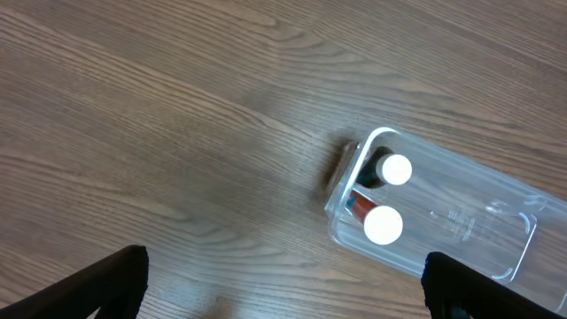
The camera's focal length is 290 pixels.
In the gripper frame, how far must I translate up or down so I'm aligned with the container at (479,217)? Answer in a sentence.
The up/down offset of the container at (479,217) from the tool axis, in gripper coordinates, is 18.0 centimeters down.
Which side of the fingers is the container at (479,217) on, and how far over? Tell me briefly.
27.8 centimeters to the right.
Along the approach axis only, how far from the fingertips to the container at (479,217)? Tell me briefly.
26.0 centimeters from the fingertips.
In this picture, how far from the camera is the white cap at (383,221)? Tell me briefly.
Looks like 25.3 centimeters.
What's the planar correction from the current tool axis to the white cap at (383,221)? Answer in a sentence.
Move the gripper 8.7 centimeters to the right and 8.7 centimeters down.
